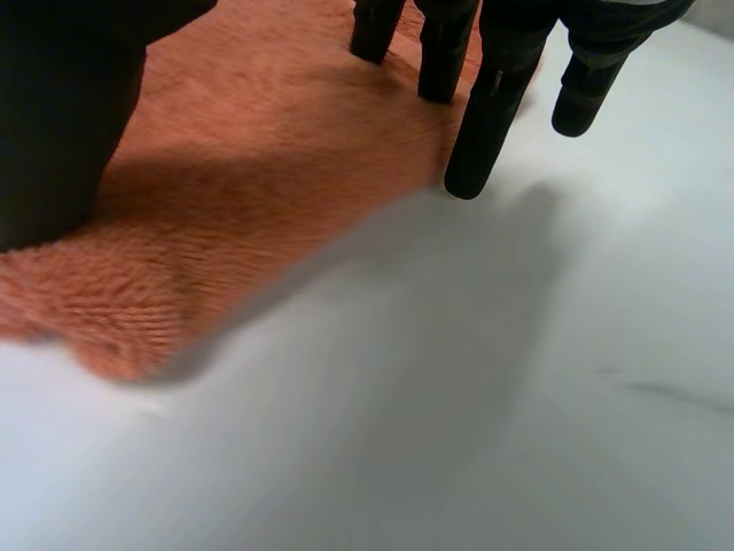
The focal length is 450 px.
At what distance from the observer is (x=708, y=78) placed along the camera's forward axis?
33.8 centimetres

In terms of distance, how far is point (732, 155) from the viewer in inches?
9.36

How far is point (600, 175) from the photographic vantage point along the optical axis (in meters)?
0.202

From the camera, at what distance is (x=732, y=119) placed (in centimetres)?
28.2

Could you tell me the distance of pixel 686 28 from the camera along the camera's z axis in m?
0.465

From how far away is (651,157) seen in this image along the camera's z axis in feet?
0.712

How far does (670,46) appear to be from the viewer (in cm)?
39.3

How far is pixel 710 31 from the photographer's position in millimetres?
473
